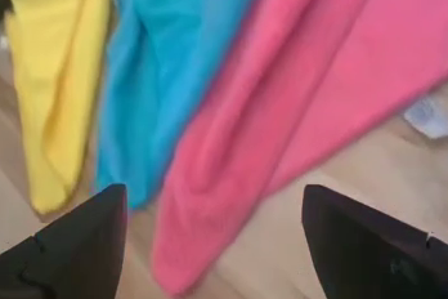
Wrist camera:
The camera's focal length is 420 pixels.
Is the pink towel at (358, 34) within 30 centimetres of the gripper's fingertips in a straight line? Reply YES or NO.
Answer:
YES.
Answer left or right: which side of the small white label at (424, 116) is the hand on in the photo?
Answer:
left
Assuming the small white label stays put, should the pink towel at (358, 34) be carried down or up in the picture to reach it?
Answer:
down
